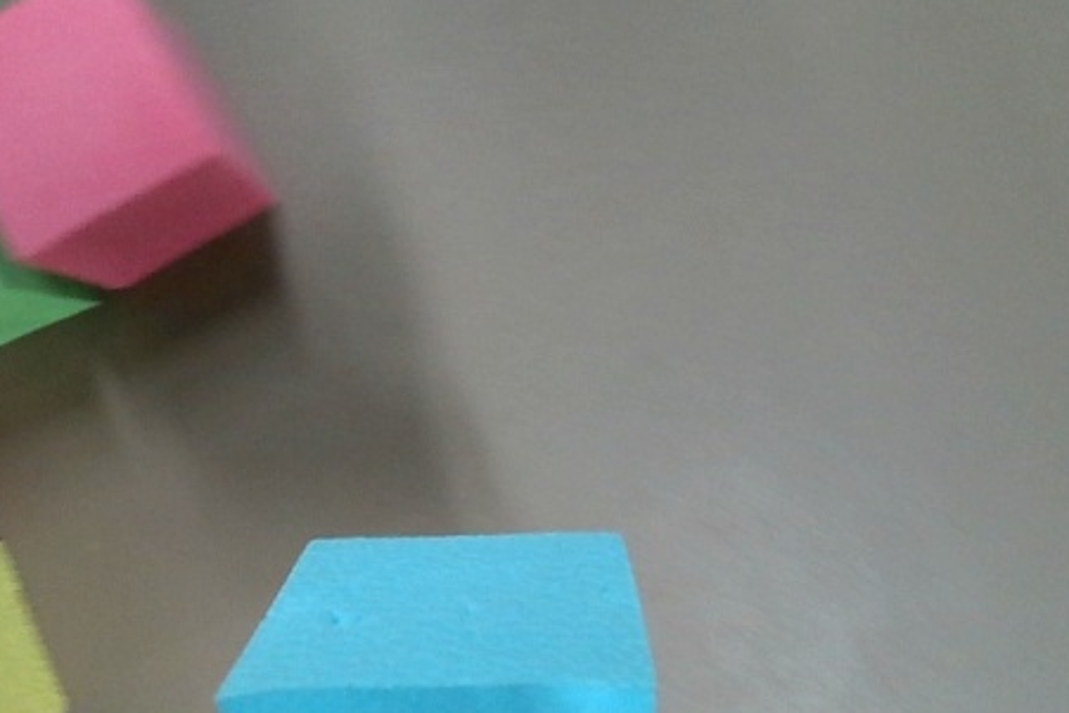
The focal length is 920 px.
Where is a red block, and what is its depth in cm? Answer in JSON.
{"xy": [105, 164], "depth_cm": 22.7}
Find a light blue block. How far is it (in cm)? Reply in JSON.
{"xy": [437, 707], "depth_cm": 11.6}
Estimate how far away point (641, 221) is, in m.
0.289
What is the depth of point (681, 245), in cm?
28.9
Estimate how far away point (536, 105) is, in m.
0.287
